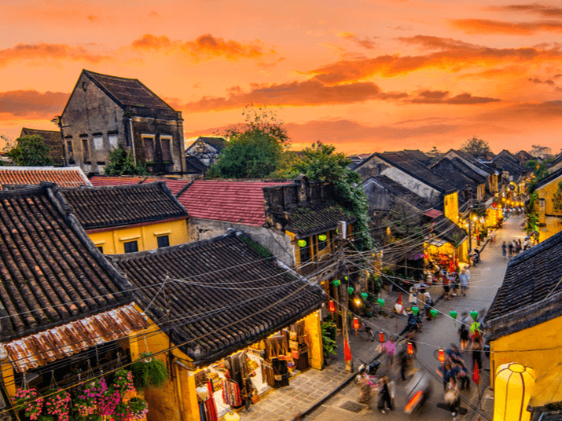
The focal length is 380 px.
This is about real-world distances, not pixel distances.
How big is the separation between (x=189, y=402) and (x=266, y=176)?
23.8 m

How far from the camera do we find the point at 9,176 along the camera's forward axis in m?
19.9

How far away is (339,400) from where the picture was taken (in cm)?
1305

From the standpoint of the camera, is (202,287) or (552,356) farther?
(202,287)

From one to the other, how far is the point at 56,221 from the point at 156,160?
21.6 m

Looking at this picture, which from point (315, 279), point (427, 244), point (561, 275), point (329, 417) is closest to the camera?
point (561, 275)

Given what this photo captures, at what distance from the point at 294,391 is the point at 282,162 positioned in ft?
77.2

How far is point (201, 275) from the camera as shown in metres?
13.4

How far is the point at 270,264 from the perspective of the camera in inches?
609

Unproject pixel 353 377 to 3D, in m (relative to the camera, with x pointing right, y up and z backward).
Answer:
(2.72, -6.28, -14.36)

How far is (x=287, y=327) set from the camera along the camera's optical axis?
43.9 feet

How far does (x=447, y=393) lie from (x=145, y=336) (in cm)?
941

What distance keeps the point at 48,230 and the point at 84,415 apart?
483 centimetres

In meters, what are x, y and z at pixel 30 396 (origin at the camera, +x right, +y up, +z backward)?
(-4.38, -3.25, -6.68)

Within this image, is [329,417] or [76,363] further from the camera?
[329,417]

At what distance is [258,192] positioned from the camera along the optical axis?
17966 mm

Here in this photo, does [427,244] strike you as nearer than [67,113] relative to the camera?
Yes

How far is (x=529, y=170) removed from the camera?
63861mm

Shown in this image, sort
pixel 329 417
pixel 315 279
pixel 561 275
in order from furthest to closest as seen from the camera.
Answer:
1. pixel 315 279
2. pixel 329 417
3. pixel 561 275

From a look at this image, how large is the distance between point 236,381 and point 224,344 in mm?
2742

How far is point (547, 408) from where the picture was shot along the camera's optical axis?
27.4ft

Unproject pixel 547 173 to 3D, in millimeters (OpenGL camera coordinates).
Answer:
(28245, 3955, -40419)
